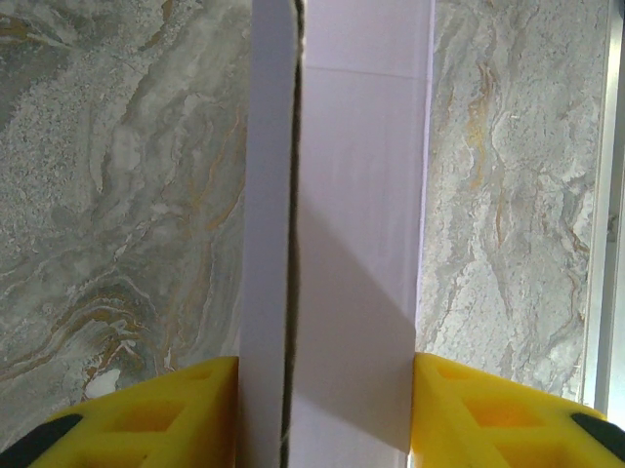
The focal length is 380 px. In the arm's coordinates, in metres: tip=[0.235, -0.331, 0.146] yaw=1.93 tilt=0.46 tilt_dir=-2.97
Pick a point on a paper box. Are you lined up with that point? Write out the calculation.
Paper box: at (355, 195)
Where the gripper would land: (322, 378)
Gap right in the image ≈ 0.005 m
Gap up in the image ≈ 0.043 m
Image right, in the arm's axes = (cos(yaw), sin(yaw)) = (cos(1.93), sin(1.93)) = (-0.352, 0.936)
Image up, in the arm's axes = (-sin(yaw), cos(yaw)) = (-0.936, -0.352)
Move = gap right × image right + gap up × image up = 0.005 × (-0.352, 0.936) + 0.043 × (-0.936, -0.352) = (-0.042, -0.010) m
Goal = tip + move = (0.235, -0.331) + (-0.042, -0.010) = (0.193, -0.341) m
Length of the move = √((-0.042)² + (-0.010)²) = 0.043 m
Lined up (within 0.02 m)? 0.043 ≥ 0.02, so no
